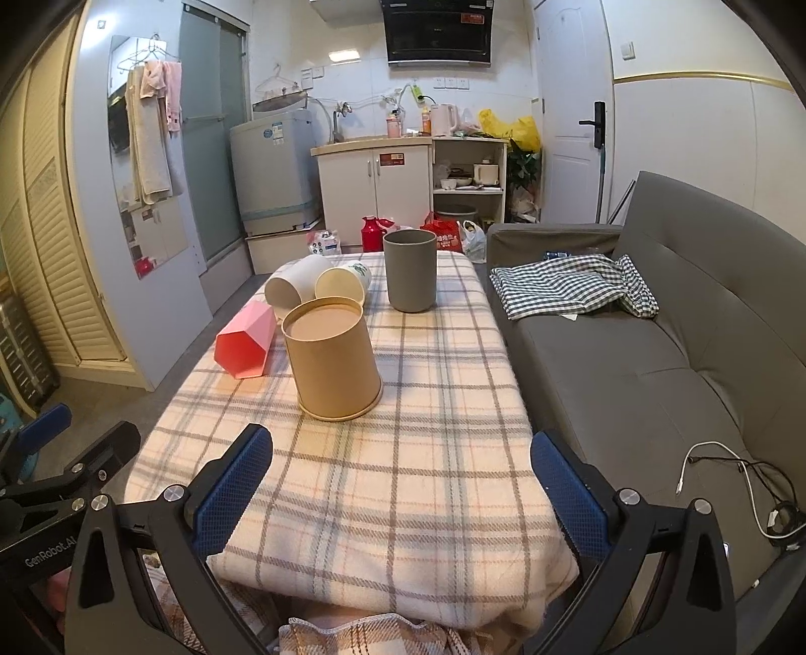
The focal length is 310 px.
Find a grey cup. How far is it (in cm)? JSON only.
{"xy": [409, 251], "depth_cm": 37.5}
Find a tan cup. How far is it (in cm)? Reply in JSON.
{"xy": [328, 346], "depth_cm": 24.0}
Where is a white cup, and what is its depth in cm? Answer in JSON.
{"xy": [348, 280], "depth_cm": 41.1}
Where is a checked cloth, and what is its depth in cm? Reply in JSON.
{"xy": [415, 508], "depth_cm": 20.3}
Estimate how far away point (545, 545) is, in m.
0.165
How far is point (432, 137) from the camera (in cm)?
162.1
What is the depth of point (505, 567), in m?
0.157
